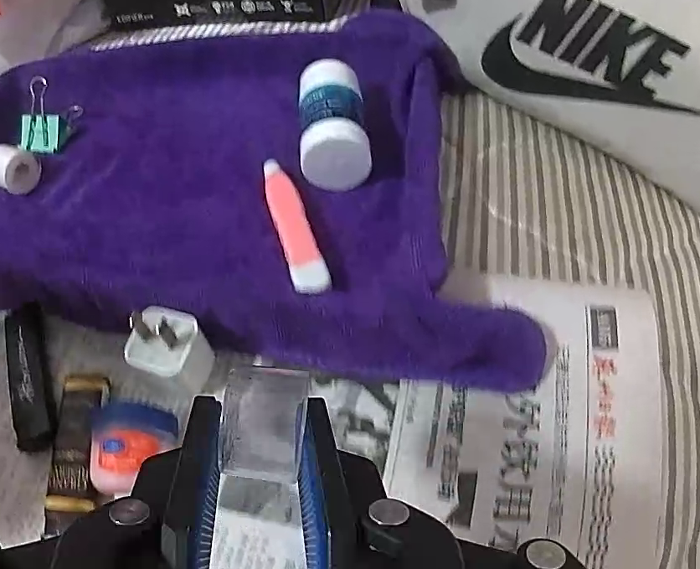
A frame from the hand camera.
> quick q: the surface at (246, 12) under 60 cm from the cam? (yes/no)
yes
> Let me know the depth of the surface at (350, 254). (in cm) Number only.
24.3
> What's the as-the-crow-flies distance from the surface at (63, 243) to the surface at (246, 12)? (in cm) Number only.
26.2
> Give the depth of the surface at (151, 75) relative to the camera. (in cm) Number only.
33.1
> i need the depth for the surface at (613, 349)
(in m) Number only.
0.202
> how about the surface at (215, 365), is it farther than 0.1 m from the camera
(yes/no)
yes
